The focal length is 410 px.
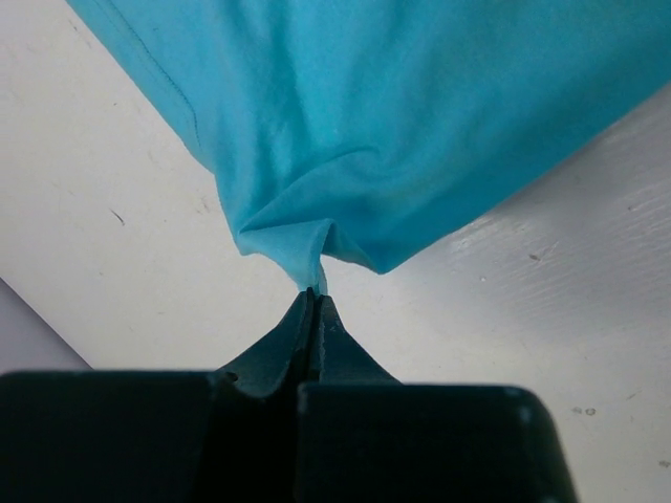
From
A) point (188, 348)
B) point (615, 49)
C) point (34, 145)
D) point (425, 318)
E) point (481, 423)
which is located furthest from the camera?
point (188, 348)

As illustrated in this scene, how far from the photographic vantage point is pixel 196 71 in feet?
0.599

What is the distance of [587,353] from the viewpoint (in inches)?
6.81

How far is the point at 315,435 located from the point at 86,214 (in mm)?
302

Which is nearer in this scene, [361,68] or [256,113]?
[361,68]

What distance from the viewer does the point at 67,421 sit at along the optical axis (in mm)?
31

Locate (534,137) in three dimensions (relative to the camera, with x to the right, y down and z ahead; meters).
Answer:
(0.069, -0.040, 0.140)

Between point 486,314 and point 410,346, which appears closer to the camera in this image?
point 486,314

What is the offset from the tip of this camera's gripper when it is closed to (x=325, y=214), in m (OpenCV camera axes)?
(0.002, -0.035, 0.029)

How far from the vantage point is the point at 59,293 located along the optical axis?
1.180 ft

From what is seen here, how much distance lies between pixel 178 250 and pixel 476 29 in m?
0.202

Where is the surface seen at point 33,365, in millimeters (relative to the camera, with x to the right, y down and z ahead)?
(-292, 108, 394)

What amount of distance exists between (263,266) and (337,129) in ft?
0.312

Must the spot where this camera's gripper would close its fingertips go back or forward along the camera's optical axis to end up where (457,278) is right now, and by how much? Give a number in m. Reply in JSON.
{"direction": "forward", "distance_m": 0.032}

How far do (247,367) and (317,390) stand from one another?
0.051m

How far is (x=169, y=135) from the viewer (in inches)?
8.29

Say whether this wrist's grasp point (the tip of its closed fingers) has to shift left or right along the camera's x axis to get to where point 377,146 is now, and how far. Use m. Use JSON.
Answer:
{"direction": "right", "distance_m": 0.023}

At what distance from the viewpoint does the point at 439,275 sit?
185 millimetres

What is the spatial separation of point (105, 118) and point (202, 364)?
18.4cm

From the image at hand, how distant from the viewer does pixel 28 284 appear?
376 millimetres

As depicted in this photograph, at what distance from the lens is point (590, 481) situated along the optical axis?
0.208 m

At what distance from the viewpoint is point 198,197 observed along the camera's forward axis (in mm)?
225

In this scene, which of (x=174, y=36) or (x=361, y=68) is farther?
(x=174, y=36)

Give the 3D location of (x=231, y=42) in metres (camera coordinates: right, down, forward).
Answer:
(-0.040, -0.083, 0.160)

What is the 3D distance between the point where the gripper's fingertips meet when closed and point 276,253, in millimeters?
30

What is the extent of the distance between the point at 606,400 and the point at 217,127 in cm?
21.5

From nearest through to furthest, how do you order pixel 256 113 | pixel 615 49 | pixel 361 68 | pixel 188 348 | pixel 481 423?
pixel 481 423
pixel 615 49
pixel 361 68
pixel 256 113
pixel 188 348
